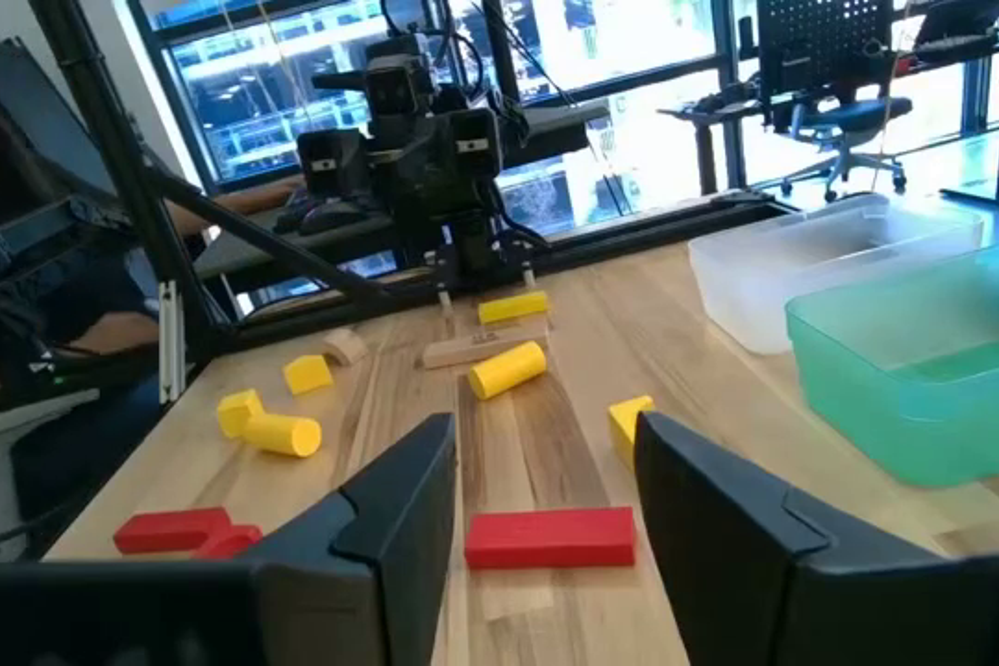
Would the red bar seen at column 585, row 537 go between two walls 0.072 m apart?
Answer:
yep
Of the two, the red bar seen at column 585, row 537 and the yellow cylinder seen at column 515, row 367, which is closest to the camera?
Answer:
the red bar
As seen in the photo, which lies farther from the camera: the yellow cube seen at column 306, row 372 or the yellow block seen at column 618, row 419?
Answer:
the yellow cube
